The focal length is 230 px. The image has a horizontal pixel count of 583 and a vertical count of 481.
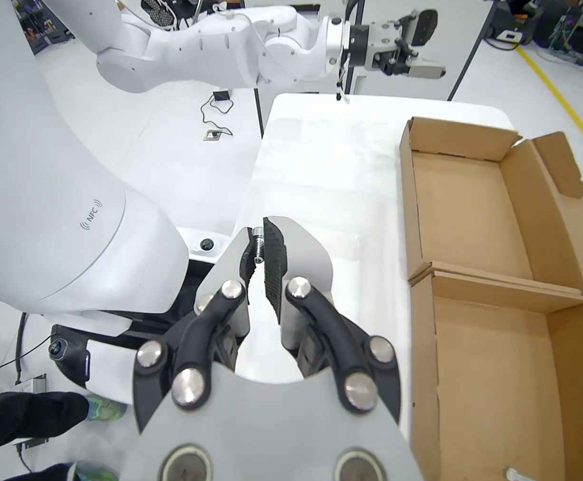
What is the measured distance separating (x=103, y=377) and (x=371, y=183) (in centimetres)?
84.8

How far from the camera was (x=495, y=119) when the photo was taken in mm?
539

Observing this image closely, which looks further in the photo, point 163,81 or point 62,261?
point 163,81

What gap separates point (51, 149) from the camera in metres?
0.20

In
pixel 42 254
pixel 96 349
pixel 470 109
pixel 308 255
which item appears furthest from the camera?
pixel 96 349

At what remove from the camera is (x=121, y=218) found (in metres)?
0.29

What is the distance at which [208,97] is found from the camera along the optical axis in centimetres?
192.9

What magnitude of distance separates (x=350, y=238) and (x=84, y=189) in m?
0.37

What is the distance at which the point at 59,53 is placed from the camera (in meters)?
2.50

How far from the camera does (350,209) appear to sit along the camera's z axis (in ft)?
1.39

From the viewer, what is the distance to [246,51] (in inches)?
13.49

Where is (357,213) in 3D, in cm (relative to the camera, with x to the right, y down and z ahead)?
(11.6, -4.8, 41.9)

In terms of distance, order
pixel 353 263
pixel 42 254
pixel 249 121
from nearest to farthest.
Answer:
pixel 42 254, pixel 353 263, pixel 249 121

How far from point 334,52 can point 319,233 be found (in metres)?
0.28

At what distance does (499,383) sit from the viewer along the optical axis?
0.944 feet

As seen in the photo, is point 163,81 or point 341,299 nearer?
point 341,299

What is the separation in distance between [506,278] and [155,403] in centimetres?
37.9

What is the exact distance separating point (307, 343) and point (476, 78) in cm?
291.9

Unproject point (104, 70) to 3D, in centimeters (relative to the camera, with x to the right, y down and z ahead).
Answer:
(-33.7, -30.6, 36.5)

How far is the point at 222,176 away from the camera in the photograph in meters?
1.45

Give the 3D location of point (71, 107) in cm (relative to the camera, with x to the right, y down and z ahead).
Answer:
(-214.1, -129.5, 196.1)

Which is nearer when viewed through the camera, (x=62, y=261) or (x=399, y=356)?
(x=62, y=261)

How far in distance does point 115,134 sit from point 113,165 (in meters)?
0.40
